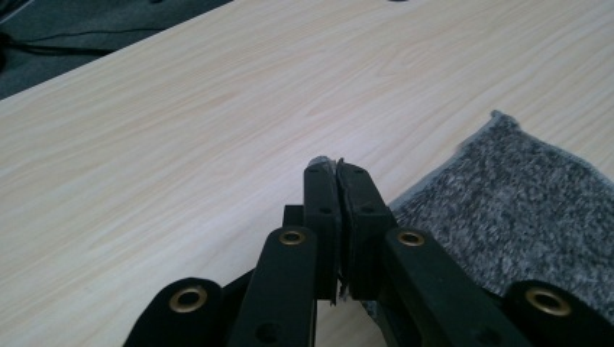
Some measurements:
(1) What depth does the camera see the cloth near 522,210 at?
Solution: 20.7 centimeters
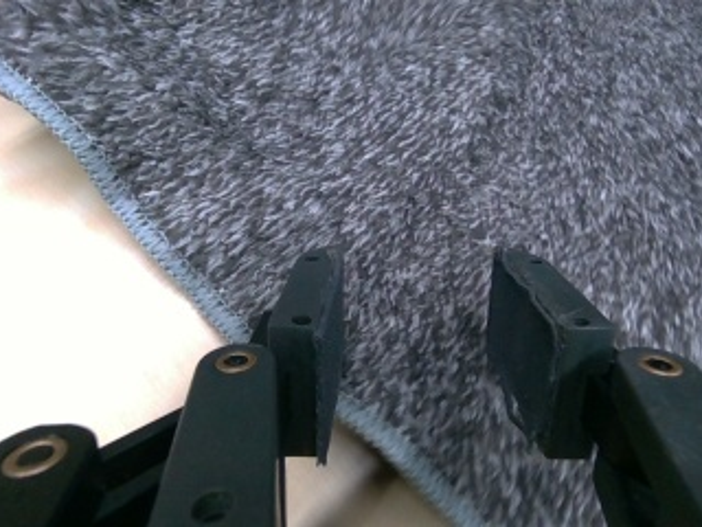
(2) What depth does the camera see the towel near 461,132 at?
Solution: 12.9 centimeters
